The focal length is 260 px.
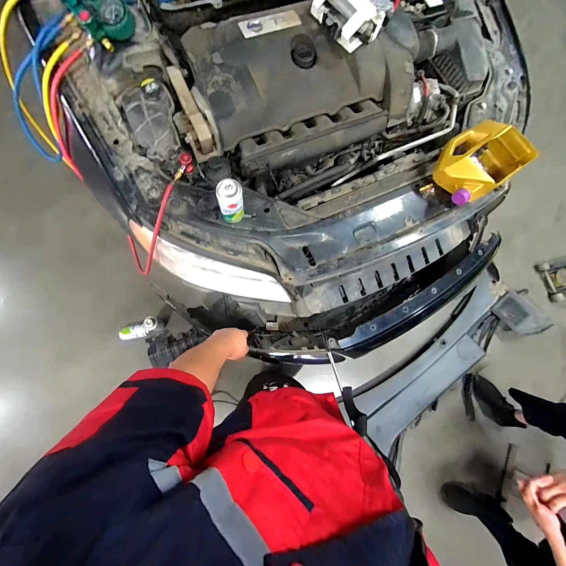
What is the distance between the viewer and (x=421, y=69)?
0.996 m

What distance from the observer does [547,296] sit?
1600mm

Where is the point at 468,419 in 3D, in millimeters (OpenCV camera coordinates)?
(1005, 743, 1387)

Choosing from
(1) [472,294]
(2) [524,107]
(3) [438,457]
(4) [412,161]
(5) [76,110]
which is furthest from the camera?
(1) [472,294]

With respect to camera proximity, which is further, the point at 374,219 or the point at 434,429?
the point at 434,429

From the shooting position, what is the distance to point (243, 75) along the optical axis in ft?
2.459

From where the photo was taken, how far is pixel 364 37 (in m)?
0.775

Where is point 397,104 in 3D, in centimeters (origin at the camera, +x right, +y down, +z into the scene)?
(40.7, -63.5, 90.9)

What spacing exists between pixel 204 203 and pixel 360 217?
487 mm

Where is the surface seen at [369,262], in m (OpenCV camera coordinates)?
(0.267, -0.064, 0.791)

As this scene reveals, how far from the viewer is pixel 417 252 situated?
3.446ft

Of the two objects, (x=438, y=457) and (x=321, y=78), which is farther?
(x=438, y=457)

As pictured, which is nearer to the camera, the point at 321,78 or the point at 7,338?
the point at 321,78

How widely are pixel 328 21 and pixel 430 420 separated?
1823 mm

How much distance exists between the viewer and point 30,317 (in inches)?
58.68

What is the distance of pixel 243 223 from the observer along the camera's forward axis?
29.95 inches

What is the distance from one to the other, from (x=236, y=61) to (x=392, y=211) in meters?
0.652

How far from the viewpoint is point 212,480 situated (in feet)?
0.597

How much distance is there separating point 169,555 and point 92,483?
6.7 cm

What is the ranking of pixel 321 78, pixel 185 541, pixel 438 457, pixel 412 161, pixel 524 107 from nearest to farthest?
pixel 185 541
pixel 321 78
pixel 412 161
pixel 524 107
pixel 438 457

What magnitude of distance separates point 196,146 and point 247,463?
816 mm

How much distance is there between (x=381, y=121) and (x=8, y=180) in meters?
1.923

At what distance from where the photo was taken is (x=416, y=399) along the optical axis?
1345 millimetres
